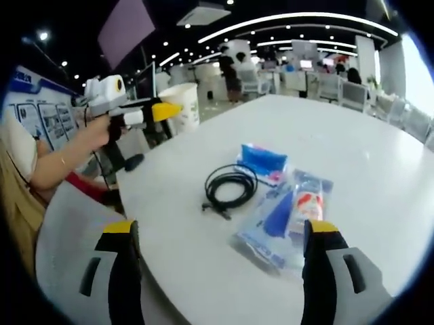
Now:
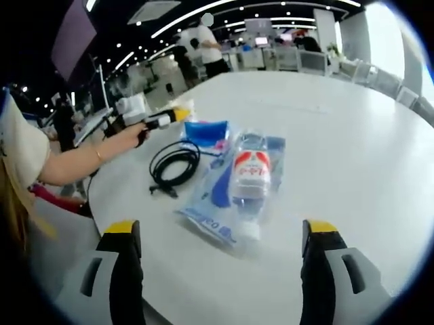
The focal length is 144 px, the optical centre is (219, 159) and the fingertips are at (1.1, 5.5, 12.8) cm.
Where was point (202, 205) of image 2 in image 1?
[257, 232]
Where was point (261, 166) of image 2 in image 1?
[318, 210]
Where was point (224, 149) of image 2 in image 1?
[279, 181]
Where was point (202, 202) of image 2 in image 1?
[257, 229]
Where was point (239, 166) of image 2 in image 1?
[301, 207]
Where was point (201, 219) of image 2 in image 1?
[257, 246]
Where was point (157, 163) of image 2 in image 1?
[212, 181]
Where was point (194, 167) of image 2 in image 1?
[251, 194]
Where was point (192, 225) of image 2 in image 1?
[247, 250]
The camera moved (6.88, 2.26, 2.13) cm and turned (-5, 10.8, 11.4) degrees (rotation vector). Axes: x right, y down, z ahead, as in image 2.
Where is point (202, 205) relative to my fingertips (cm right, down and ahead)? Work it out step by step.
Same point in image 1: (257, 232)
Lens distortion: too large to triangulate
Depth by eye ≈ 21.4 cm
Right of the camera ≈ -2.7 cm
Down from the camera ≈ 7.1 cm
From the fingertips = (right, down, depth) - fingertips = (-2.7, 7.1, 21.4) - (1.1, 5.5, 12.8) = (-3.8, 1.6, 8.6) cm
Between the fingers? no
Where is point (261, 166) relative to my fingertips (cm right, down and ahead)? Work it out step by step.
Same point in image 1: (318, 210)
Lens distortion: too large to triangulate
Depth by eye ≈ 17.2 cm
Right of the camera = (x - centre x) * depth / focal length = (261 - 219) * 17.2 / 144 = 5.0 cm
Down from the camera = (y - centre y) * depth / focal length = (166 - 159) * 17.2 / 144 = 0.8 cm
From the fingertips = (right, down, depth) - fingertips = (5.0, 0.8, 17.2) - (1.1, 5.5, 12.8) = (3.9, -4.7, 4.4) cm
Between the fingers? no
